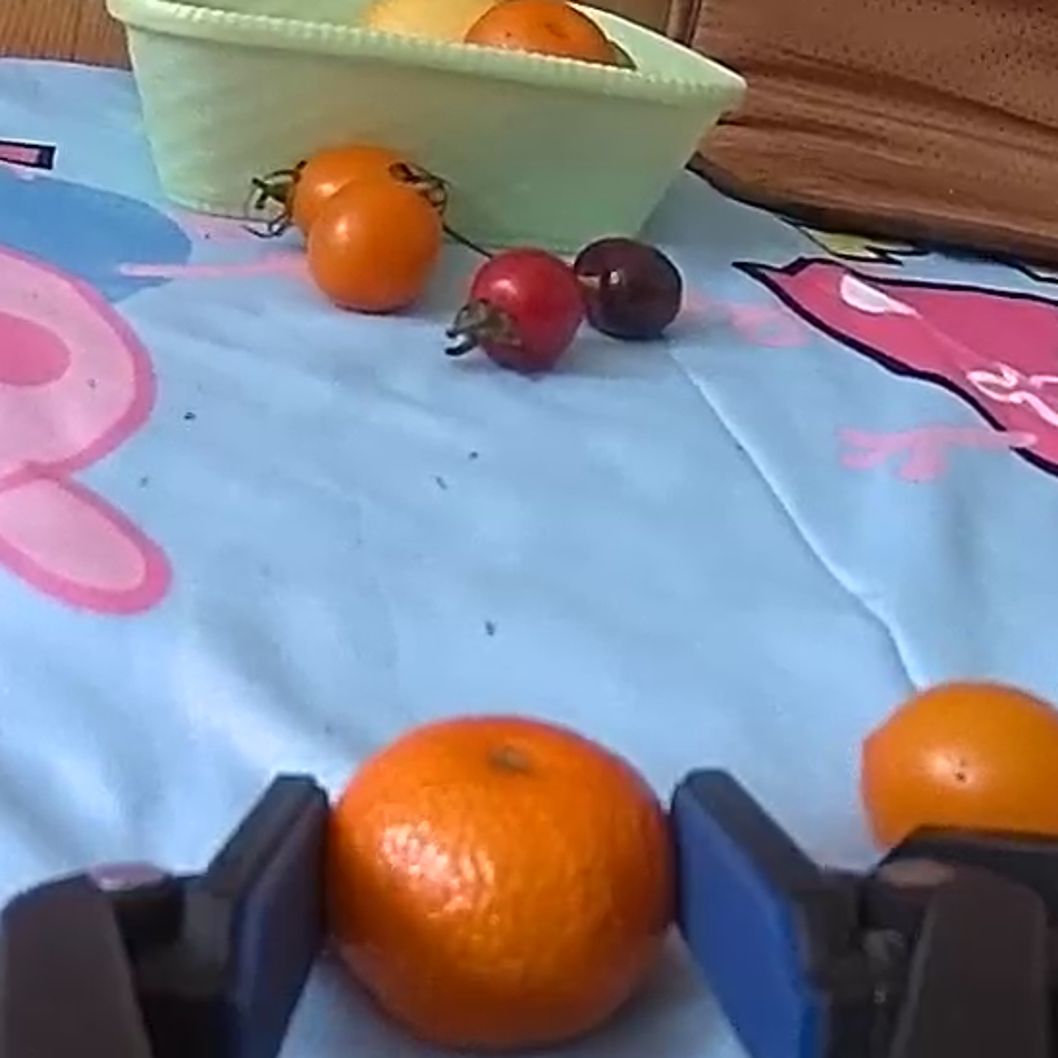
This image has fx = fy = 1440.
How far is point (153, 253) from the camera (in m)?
0.32
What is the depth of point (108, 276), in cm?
30.9
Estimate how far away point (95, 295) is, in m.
0.29
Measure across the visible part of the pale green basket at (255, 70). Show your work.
Actual span ≈ 14.8 cm
Opposite edges: (133, 71), (697, 142)
Apparent span = sqrt((697 - 133)^2 + (142 - 71)^2) = 568 px
